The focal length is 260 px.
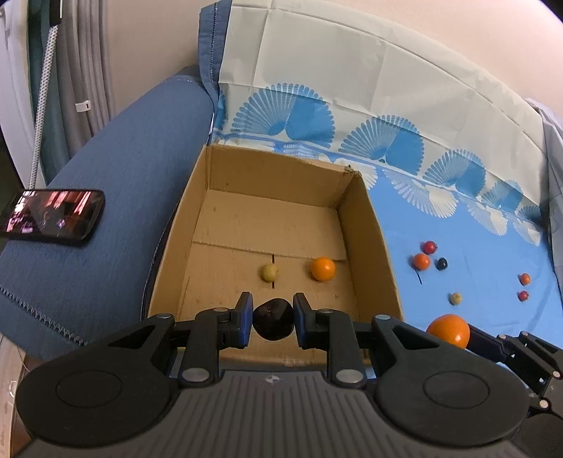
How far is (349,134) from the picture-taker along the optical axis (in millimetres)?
654

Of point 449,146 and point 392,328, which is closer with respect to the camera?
point 392,328

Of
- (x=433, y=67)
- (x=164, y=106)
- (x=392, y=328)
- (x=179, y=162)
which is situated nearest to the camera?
(x=392, y=328)

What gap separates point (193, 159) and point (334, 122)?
0.386 m

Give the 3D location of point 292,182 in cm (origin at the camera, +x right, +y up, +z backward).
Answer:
(3.4, 10.0, -48.3)

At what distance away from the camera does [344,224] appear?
19.29 inches

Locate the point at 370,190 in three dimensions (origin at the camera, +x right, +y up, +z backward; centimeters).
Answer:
(24.7, 11.6, -63.8)

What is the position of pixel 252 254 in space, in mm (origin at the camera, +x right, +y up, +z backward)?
(-37, -30, -426)

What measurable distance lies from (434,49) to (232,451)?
83.8 centimetres

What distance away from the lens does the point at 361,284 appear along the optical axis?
0.392 metres

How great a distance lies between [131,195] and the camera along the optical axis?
312 mm

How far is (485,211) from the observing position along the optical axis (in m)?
0.706

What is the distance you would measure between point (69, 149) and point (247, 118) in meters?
0.587

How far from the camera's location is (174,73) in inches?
29.02

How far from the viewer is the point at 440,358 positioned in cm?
6.0

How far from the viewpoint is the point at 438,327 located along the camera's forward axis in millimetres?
150

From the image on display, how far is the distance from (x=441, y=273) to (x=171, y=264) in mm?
547

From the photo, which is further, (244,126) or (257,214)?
(244,126)

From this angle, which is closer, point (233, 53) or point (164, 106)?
point (164, 106)

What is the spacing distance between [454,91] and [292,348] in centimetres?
78.8

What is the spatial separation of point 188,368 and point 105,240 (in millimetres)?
259

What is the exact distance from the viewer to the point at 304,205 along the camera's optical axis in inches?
20.54

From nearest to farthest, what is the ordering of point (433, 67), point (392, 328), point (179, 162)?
1. point (392, 328)
2. point (179, 162)
3. point (433, 67)
